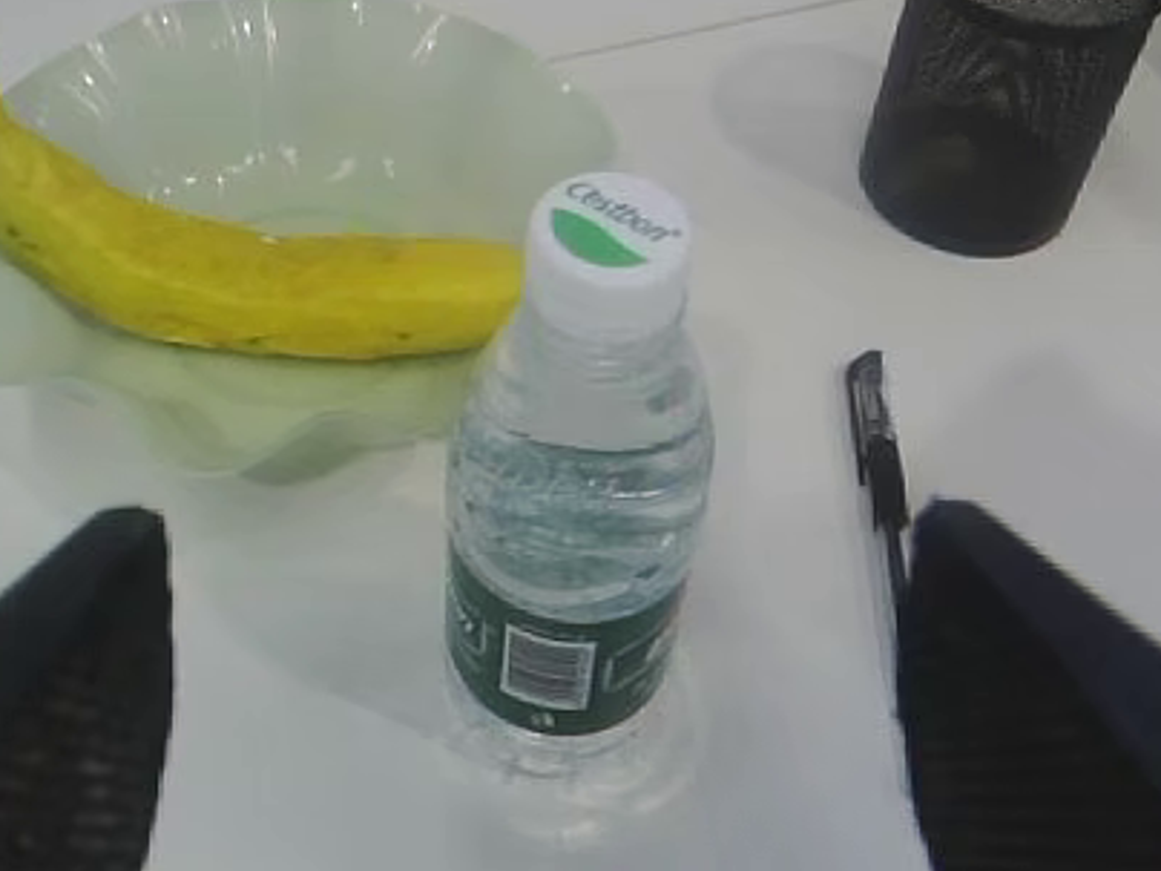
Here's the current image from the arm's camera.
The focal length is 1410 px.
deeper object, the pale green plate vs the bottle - the pale green plate
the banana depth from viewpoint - 0.452 m
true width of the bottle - 0.057 m
